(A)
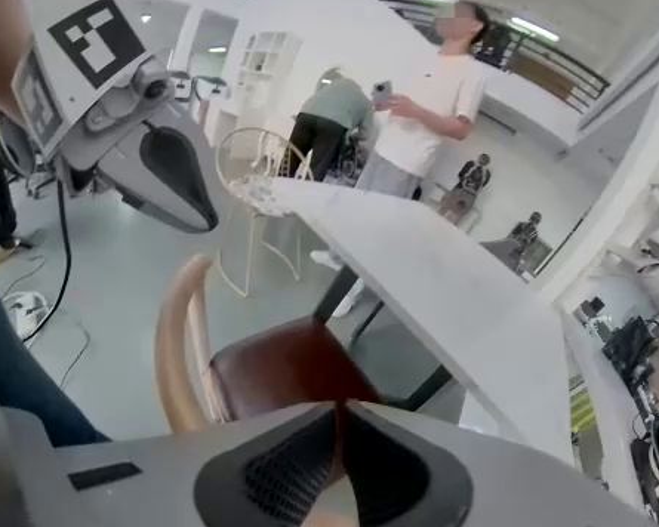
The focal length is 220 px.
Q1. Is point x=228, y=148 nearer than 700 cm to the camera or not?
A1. Yes

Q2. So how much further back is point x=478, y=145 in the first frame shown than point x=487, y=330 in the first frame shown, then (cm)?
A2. Just about 319 cm.

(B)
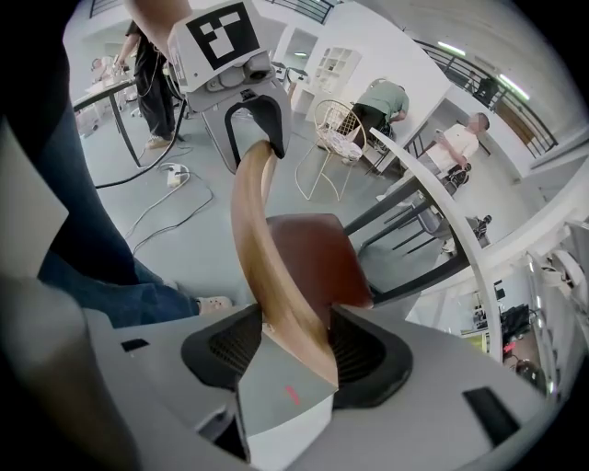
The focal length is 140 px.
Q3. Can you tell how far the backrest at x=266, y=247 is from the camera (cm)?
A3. 9 cm, roughly.

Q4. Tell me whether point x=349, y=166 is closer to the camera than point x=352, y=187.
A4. No

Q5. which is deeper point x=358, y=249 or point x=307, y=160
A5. That would be point x=307, y=160.

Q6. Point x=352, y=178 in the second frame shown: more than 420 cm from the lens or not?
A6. No

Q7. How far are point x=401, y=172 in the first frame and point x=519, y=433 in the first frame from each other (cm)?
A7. ~113 cm

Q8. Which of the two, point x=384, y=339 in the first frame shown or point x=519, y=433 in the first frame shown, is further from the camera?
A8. Point x=384, y=339 in the first frame shown.

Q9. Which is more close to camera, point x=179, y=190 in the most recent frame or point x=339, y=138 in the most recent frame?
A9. I'd say point x=179, y=190 in the most recent frame.

